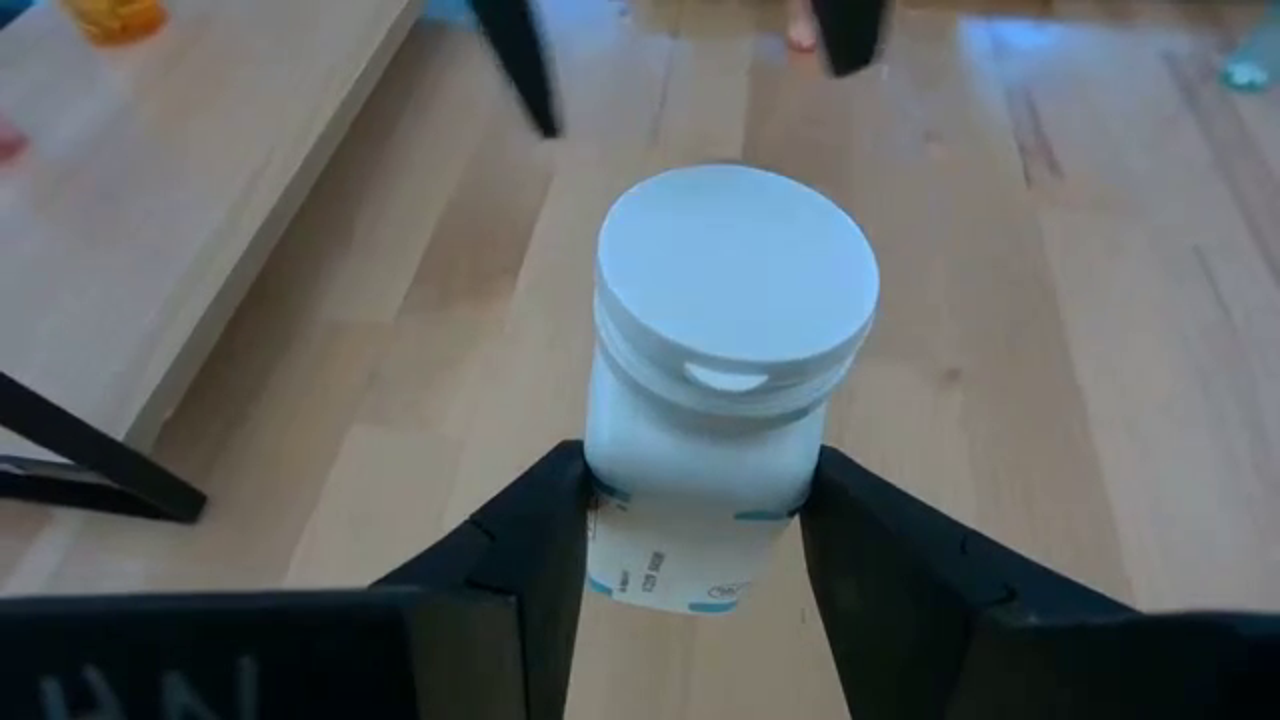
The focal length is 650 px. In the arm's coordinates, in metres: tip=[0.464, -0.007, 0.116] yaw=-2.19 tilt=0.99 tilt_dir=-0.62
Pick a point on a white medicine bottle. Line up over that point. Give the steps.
White medicine bottle: at (725, 361)
Spot straight below the gripper: (705, 478)
Error right in the image ~ 0.000 m
Error up in the image ~ -0.004 m
Image right, in the arm's axes = (cos(yaw), sin(yaw)) = (cos(-2.19), sin(-2.19)) = (-0.580, -0.814)
Image up, in the arm's axes = (-sin(yaw), cos(yaw)) = (0.814, -0.580)
Move = error right * image right + error up * image up = 0.000 * (-0.580, -0.814) + (-0.004) * (0.814, -0.580) = (-0.003, 0.002) m
Goal = tip + move = (0.464, -0.007) + (-0.003, 0.002) = (0.461, -0.005) m
Length of the move = sqrt((-0.003)**2 + 0.002**2) = 0.004 m
Lined up before moving (within 0.02 m)? 0.004 < 0.02, so yes
